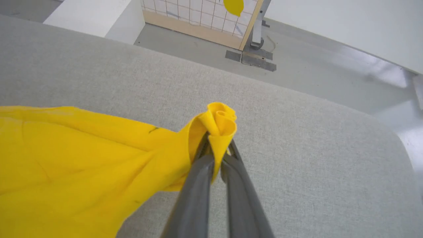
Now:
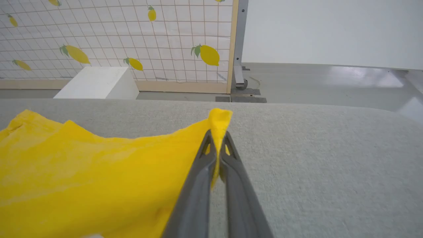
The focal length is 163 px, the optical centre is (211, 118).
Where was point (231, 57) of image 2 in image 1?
[256, 10]
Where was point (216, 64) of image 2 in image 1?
[238, 14]
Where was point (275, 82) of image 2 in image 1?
[290, 50]
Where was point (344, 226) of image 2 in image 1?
[311, 207]
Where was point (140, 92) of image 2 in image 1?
[146, 24]
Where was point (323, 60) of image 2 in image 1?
[346, 39]
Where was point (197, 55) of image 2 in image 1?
out of view
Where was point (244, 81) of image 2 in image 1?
[261, 41]
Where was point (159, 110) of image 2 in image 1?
[184, 75]
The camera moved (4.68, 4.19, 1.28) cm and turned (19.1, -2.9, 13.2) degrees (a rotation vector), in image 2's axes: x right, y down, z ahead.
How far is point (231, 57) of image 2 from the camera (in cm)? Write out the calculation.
Match in image 1: (256, 10)
Lens distortion: small
With the camera's turn undone = (256, 10) rotated by (-19.1, 2.9, -13.2) degrees = (241, 68)
Disparity in y = 68 - 57 = 11 px
Pixels from centre = 68 - 118 = -50 px
Depth = (focal length × move down - pixels from centre × move ahead) / disparity = (163 × 4.19 - (-50) × 1.28) / 11 = (682.97 - (-64)) / 11 = 746.97 / 11 = 67.9 cm
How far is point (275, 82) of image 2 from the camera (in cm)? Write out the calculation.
Match in image 1: (290, 50)
Lens distortion: small
With the camera's turn undone = (290, 50) rotated by (-19.1, 2.9, -13.2) degrees = (282, 91)
Disparity in y = 91 - 82 = 9 px, too small to triangulate
Depth by eye ≈ 90.3 cm
